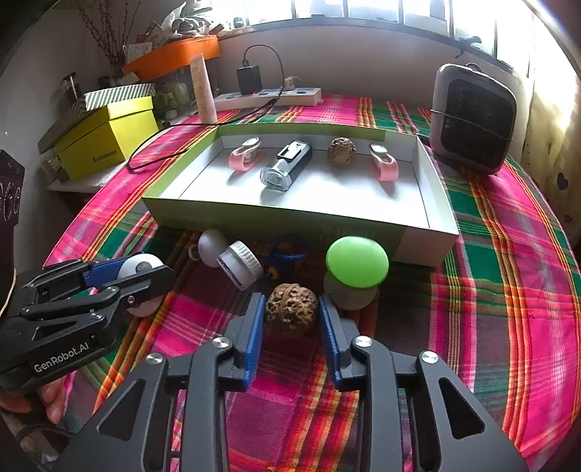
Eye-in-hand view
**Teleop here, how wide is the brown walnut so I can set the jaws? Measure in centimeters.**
That'd be about 2.7 centimetres.

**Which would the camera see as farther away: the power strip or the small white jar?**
The power strip is more distant.

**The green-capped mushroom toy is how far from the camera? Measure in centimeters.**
Close to 11.0 centimetres.

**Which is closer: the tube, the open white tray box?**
Pretty sure it's the open white tray box.

